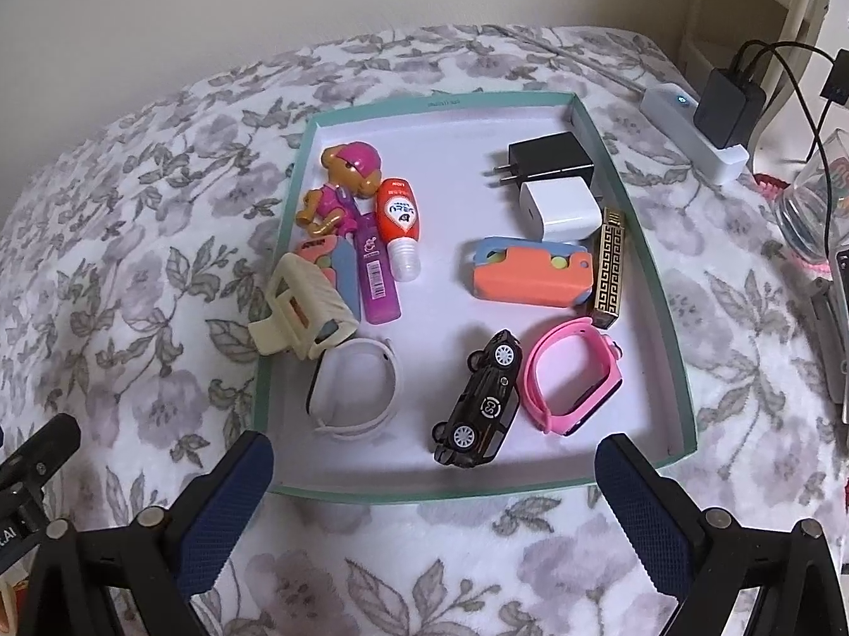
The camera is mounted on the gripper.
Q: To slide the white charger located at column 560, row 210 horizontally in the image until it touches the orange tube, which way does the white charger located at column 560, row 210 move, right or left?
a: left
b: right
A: a: left
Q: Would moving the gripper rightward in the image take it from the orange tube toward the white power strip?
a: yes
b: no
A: a: yes
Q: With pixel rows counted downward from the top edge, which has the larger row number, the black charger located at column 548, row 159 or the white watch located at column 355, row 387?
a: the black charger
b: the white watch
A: b: the white watch
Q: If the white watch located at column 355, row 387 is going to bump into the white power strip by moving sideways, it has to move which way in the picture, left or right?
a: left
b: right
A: b: right
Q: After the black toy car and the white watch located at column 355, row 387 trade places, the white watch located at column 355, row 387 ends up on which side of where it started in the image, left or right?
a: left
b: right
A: b: right
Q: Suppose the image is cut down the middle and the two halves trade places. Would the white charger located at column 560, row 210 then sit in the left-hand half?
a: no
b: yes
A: b: yes
